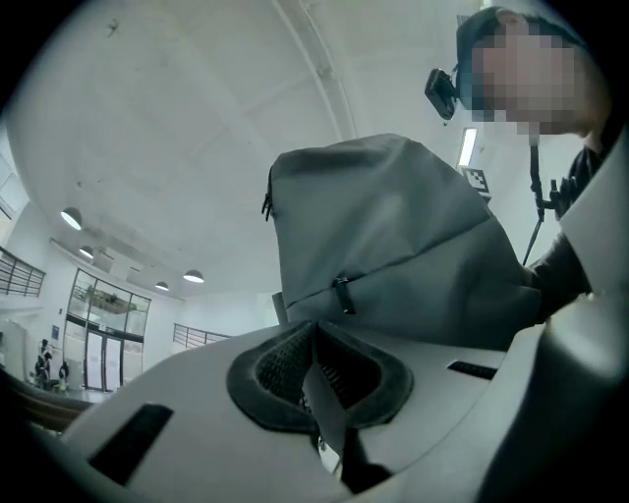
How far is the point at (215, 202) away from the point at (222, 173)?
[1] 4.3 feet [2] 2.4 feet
2
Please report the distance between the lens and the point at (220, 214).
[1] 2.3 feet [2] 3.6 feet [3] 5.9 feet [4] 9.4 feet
4
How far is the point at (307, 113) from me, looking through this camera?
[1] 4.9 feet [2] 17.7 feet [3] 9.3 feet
1
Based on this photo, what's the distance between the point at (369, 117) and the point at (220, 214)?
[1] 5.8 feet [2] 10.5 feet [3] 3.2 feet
2
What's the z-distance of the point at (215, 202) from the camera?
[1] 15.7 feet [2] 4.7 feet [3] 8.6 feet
3
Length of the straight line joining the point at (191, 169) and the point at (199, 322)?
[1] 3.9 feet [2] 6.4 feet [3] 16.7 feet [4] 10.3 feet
3
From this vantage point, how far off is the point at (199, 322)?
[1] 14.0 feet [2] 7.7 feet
1
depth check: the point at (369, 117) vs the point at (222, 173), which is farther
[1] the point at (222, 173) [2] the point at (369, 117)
1
